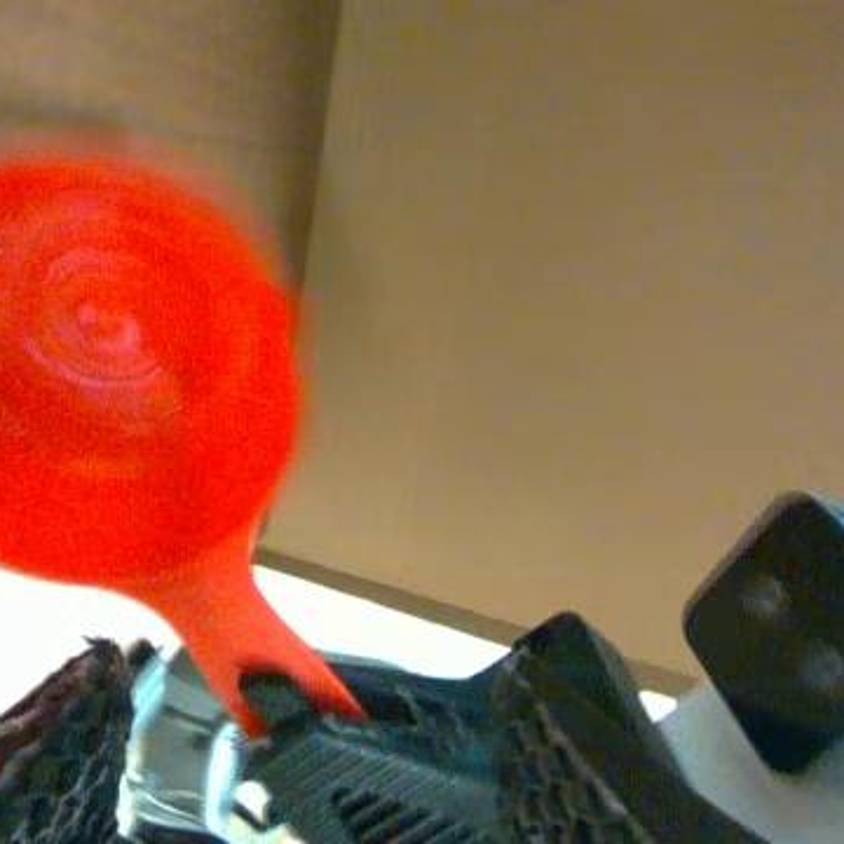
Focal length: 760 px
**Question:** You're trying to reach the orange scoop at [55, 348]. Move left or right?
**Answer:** Left

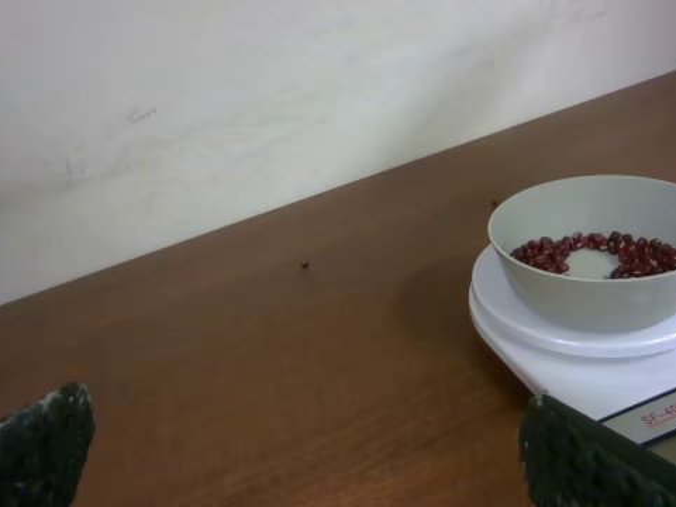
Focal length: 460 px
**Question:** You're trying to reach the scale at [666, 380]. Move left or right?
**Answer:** Right

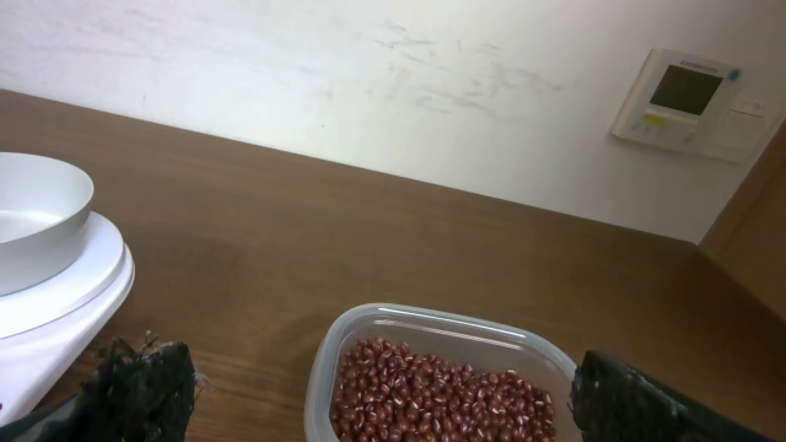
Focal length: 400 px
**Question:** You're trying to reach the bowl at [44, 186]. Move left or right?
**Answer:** Left

